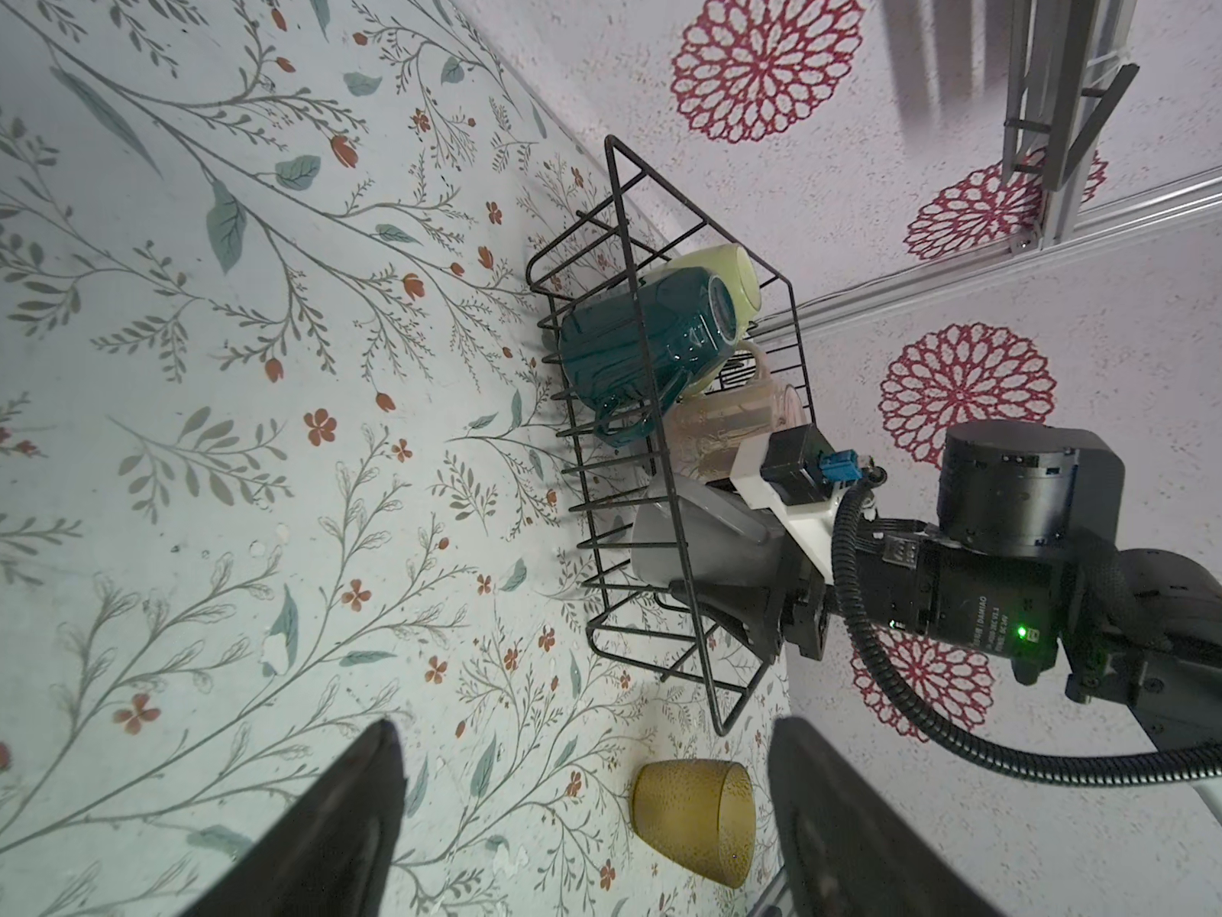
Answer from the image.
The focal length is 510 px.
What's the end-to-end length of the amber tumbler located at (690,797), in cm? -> About 9.5 cm, I think.
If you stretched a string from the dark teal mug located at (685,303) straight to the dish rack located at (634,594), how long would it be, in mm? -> That's roughly 218 mm.
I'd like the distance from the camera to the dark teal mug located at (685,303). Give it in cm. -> 33.2 cm.
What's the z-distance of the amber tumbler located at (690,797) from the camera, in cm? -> I'd estimate 36.9 cm.
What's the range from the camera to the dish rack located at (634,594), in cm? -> It's roughly 41.9 cm from the lens.
